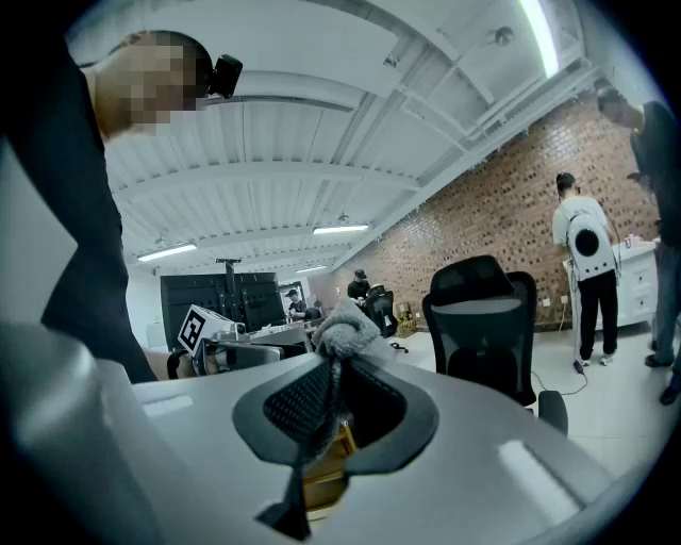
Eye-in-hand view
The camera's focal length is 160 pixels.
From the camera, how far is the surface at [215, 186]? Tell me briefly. 162 cm.
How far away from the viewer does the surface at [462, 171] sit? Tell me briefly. About 189 cm.
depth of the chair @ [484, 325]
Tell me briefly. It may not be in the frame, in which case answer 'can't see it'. 52 cm or so.
